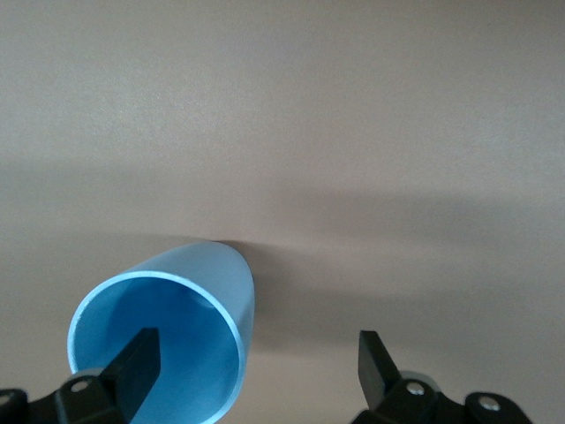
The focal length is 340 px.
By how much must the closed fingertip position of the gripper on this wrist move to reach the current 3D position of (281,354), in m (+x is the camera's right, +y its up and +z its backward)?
(0.008, -0.045, -0.090)

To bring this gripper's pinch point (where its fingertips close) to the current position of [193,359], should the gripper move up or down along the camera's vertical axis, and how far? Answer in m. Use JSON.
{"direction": "down", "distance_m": 0.026}

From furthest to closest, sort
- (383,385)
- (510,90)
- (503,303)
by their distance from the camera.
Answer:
(503,303)
(510,90)
(383,385)

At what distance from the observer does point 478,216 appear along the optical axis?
234mm

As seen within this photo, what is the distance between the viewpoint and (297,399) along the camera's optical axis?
0.259 m

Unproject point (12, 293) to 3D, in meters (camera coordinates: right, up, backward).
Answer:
(-0.205, -0.061, -0.255)

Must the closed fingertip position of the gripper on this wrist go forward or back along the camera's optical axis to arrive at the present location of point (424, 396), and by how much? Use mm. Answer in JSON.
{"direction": "back", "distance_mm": 63}

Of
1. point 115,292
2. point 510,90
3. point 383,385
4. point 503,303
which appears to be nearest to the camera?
point 383,385

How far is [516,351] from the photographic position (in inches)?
9.70

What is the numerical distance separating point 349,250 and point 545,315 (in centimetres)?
14.8

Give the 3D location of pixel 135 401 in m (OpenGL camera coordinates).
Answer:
(-0.055, -0.070, -0.126)

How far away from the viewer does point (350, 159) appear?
9.11 inches

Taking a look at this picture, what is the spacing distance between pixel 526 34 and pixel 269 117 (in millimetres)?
172

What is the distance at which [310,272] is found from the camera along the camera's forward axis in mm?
244

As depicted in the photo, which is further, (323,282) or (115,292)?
(323,282)

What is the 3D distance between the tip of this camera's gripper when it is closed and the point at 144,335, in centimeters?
5.4

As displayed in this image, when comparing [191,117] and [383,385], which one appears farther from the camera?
[191,117]

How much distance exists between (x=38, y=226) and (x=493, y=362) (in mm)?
347

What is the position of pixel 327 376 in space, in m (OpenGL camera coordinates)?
(0.032, -0.122, -0.255)

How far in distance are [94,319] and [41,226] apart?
0.440ft

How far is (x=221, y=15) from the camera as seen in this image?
0.221 m

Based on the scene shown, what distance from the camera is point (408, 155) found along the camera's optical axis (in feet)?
0.753

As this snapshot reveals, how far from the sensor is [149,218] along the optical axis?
24.3 centimetres

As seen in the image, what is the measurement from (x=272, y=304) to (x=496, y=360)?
170 millimetres

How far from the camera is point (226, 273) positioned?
0.593 ft

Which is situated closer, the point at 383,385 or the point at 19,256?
the point at 383,385
